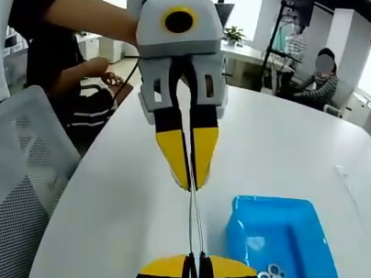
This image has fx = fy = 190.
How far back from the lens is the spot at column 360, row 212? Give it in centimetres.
26.8 cm
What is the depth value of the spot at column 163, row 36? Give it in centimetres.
15.5 cm
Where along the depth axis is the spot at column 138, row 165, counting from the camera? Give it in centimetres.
31.8 cm
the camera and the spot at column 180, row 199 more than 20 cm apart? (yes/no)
yes
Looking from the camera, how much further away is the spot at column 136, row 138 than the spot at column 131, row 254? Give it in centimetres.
19.3 cm
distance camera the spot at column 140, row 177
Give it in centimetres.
29.6 cm
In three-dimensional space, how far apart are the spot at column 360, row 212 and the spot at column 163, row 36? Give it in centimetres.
47.6 cm
